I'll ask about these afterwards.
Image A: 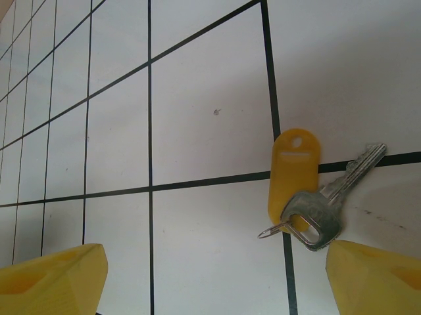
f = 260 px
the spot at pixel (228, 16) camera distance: 16 centimeters
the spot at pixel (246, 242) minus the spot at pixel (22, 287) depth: 6 centimeters
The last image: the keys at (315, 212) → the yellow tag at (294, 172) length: 2 centimeters
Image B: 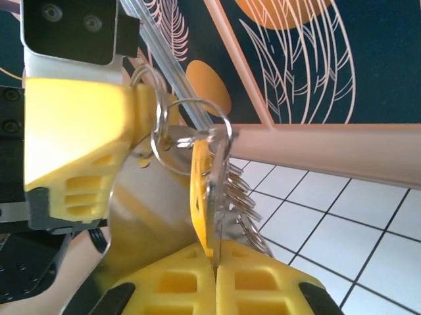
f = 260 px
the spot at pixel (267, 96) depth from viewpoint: 58 centimeters
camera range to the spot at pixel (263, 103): 61 centimeters
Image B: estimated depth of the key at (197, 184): 8 centimeters
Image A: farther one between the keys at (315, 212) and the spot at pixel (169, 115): the spot at pixel (169, 115)
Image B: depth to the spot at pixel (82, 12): 13 centimeters
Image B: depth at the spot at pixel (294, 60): 47 centimeters
